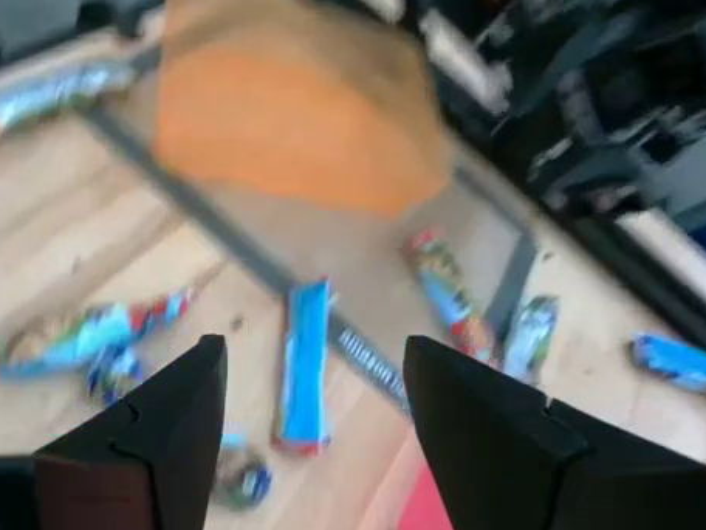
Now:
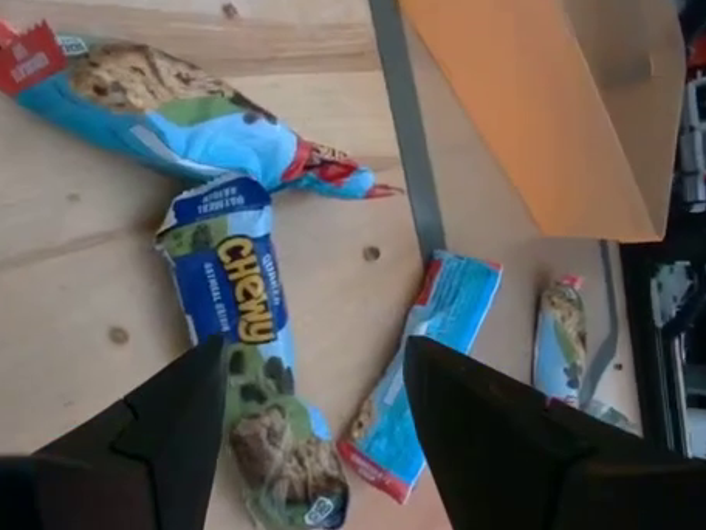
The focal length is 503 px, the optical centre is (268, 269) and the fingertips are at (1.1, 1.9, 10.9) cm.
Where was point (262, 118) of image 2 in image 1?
[103, 314]
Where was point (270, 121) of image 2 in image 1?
[107, 314]
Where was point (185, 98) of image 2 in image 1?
[62, 331]
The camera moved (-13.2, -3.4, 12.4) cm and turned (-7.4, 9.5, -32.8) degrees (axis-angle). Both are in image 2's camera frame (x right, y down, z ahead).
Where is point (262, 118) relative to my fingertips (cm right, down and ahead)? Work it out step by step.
Same point in image 1: (103, 314)
Lens distortion: small
Corrected for the turn = (103, 314) rotated by (7.4, -9.5, 32.8) degrees = (28, 124)
Parallax in x = 28 - 262 = -234 px
Pixels from centre = 28 - 268 = -240 px
Depth = (focal length * move right - pixels from centre * move ahead) / parallax = (503 * (-13.2) - (-240) * 12.4) / (-234) = (-6639.6 - (-2976)) / (-234) = -3663.6 / (-234) = 15.7 cm
Right of the camera = (x - centre x) * depth / focal length = (262 - 268) * 15.7 / 503 = -0.2 cm
Down from the camera = (y - centre y) * depth / focal length = (118 - 269) * 15.7 / 503 = -4.7 cm
Offset = (right, down, depth) - fingertips = (-0.2, -4.7, 15.7) - (1.1, 1.9, 10.9) = (-1.3, -6.6, 4.8) cm
Would the fingertips close on that exact spot? no
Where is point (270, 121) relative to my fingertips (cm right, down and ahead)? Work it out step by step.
Same point in image 1: (107, 314)
Lens distortion: small
Corrected for the turn = (107, 314) rotated by (7.4, -9.5, 32.8) degrees = (32, 127)
Parallax in x = 32 - 270 = -238 px
Pixels from centre = 32 - 268 = -236 px
Depth = (focal length * move right - pixels from centre * move ahead) / parallax = (503 * (-13.2) - (-236) * 12.4) / (-238) = (-6639.6 - (-2926.4)) / (-238) = -3713.2 / (-238) = 15.6 cm
Right of the camera = (x - centre x) * depth / focal length = (270 - 268) * 15.6 / 503 = 0.1 cm
Down from the camera = (y - centre y) * depth / focal length = (121 - 269) * 15.6 / 503 = -4.6 cm
Offset = (right, down, depth) - fingertips = (0.1, -4.6, 15.6) - (1.1, 1.9, 10.9) = (-1.0, -6.5, 4.7) cm
Would the fingertips close on that exact spot? no
